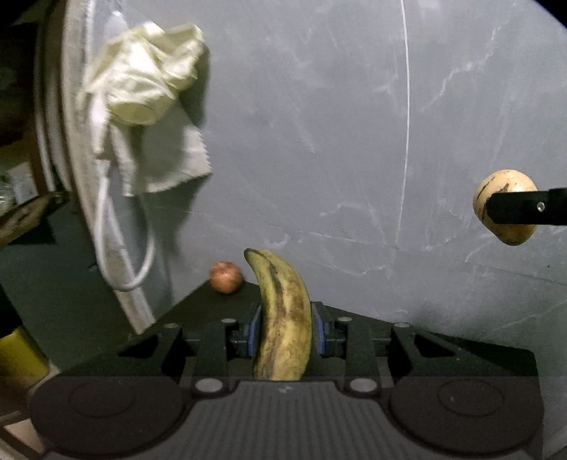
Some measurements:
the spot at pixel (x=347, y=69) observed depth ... 0.28 m
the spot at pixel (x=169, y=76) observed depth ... 0.32 m
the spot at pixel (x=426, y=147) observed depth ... 0.29 m
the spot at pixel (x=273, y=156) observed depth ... 0.40 m
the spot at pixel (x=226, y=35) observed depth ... 0.32 m
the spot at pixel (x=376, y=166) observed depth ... 0.33 m
